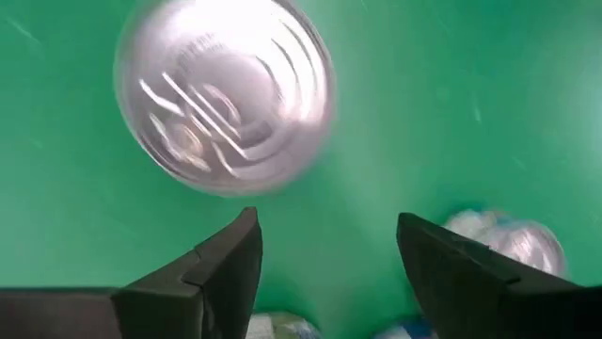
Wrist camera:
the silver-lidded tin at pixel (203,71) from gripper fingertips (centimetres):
8.5
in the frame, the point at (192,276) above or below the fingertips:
below
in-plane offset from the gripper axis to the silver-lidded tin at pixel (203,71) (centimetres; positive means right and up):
[-5.4, 5.0]
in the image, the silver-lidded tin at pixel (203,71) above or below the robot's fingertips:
above
